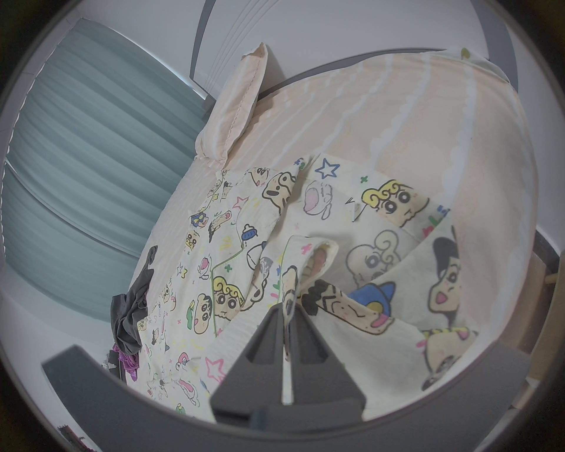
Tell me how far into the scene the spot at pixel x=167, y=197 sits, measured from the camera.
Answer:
Roughly 127.2 cm from the viewpoint.
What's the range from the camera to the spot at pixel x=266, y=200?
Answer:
About 16.5 cm from the camera.
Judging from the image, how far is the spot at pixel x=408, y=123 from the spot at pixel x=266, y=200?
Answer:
roughly 18.9 cm
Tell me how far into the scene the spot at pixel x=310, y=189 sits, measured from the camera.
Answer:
Roughly 15.7 cm.
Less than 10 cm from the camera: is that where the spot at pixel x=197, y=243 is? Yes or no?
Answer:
no
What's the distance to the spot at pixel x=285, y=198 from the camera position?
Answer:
About 15.8 cm from the camera.
